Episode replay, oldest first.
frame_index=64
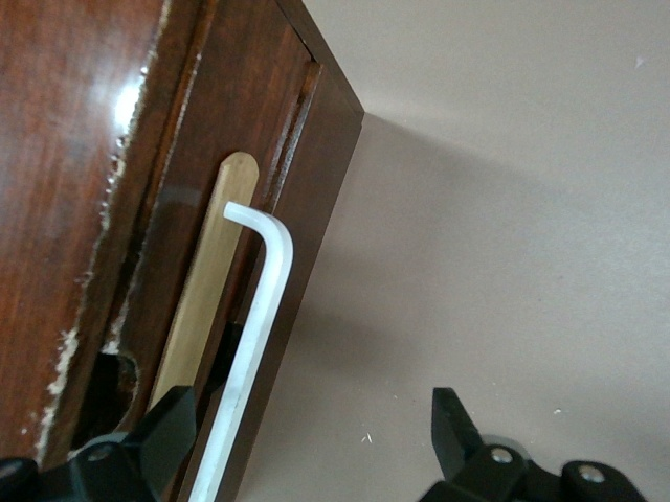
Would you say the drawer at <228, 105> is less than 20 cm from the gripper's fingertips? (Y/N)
Y.
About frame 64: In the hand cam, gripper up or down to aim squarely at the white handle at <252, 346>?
Up.
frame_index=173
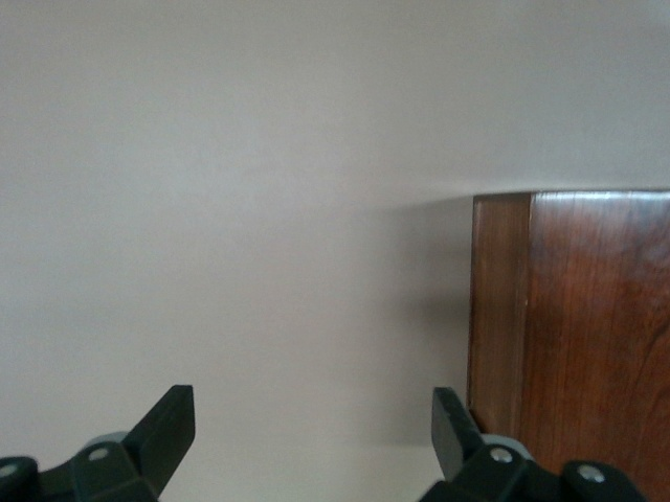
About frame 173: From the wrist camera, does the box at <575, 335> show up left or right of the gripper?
Right.
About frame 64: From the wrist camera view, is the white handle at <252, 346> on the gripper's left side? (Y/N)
Y.
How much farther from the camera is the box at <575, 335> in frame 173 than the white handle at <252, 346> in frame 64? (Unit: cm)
24.9 cm.
